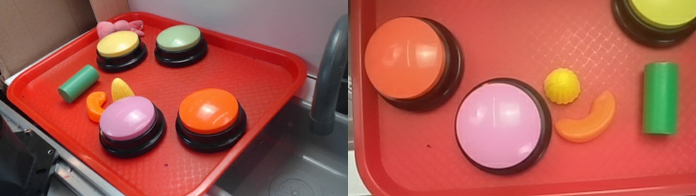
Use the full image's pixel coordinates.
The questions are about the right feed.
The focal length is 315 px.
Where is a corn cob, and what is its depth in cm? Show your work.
Pixel: (563, 87)
Edge pixels: (562, 67), (562, 104)
Size in the image = 104 - 67 = 37 px
True size ≈ 3.2 cm
Distance from the camera = focal length × true size / size in the image = 315 × 3.2 / 37 = 27.2 cm
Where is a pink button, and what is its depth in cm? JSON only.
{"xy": [502, 124], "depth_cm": 25.6}
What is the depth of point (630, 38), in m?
0.295
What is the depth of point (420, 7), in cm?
29.1
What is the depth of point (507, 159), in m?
0.258
